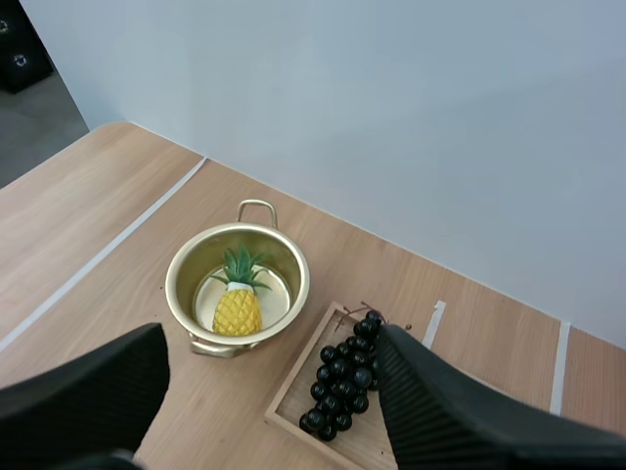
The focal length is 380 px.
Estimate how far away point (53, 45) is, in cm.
65.2
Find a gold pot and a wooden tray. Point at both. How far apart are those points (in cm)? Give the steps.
Gold pot: at (192, 293), depth ≈ 49.0 cm
Wooden tray: at (362, 447), depth ≈ 40.6 cm
Offset in the image plane ≈ 26.0 cm
Depth offset = 49.0 - 40.6 = 8.4 cm
Total distance = sqrt(offset in the image plane^2 + depth offset^2) = sqrt(26.0^2 + 8.4^2) = 27.3 cm
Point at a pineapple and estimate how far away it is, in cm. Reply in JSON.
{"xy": [238, 310], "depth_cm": 43.5}
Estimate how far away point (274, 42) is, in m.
0.43
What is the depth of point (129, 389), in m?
0.09
